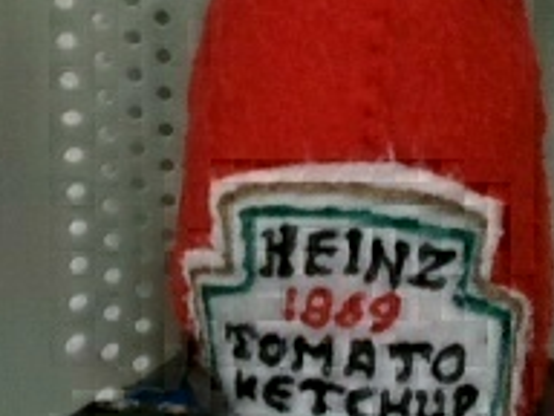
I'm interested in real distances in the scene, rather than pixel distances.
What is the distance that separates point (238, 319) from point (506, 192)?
1.76 inches

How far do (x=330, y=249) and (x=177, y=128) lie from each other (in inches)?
2.27

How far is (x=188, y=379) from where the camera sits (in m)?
0.139

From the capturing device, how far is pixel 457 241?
135 mm

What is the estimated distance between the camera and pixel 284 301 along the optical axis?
134 mm

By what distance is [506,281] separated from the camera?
139mm

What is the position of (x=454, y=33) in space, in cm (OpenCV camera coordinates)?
(2.6, -2.5, 13.4)

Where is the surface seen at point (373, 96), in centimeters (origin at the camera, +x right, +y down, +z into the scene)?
(1.4, -1.6, 13.1)

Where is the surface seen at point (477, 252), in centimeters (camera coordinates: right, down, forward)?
(3.0, 0.7, 13.7)

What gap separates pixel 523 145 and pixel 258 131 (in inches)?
1.60

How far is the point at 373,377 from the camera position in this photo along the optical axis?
5.38 inches

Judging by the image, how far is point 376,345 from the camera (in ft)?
0.446

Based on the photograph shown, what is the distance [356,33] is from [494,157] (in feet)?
0.092

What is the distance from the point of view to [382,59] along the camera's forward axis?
0.130 meters

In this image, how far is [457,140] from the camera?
134mm

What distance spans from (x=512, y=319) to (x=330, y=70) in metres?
0.047

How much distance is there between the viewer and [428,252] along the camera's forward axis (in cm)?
13.5

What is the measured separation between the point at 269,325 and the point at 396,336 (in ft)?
0.063
